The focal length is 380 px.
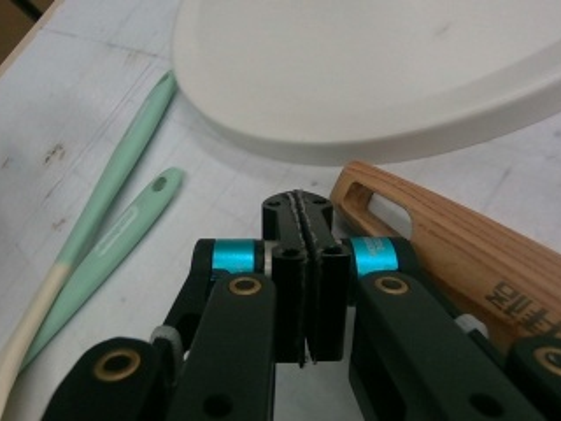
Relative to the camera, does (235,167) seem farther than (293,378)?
Yes

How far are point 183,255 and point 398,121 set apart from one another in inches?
3.30

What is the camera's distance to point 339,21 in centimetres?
13.9

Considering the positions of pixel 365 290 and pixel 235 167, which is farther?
pixel 235 167

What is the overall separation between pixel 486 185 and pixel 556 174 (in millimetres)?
15

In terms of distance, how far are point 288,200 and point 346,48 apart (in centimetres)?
6.5

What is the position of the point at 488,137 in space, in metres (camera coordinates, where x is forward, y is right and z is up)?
(0.107, 0.056, 0.020)

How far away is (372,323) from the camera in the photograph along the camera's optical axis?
64 mm

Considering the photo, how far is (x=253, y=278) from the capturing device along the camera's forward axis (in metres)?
0.069

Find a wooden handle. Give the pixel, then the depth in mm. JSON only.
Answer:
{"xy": [486, 258], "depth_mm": 72}

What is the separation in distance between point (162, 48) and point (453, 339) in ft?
0.689

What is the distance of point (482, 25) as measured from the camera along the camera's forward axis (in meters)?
0.111

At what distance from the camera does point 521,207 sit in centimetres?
9.7

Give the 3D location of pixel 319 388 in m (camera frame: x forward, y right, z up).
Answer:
(0.096, 0.010, -0.045)

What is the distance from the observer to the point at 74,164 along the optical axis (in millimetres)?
196

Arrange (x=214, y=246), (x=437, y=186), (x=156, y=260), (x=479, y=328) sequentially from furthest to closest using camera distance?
(x=156, y=260)
(x=437, y=186)
(x=214, y=246)
(x=479, y=328)

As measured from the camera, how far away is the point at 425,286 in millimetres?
74

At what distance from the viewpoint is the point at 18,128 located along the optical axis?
24.8cm
